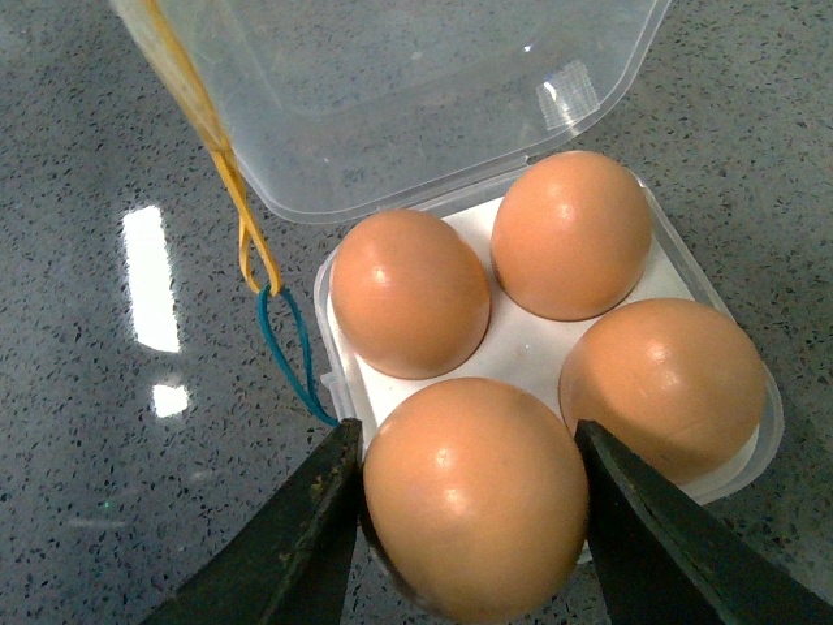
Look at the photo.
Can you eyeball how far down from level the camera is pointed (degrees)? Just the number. 64
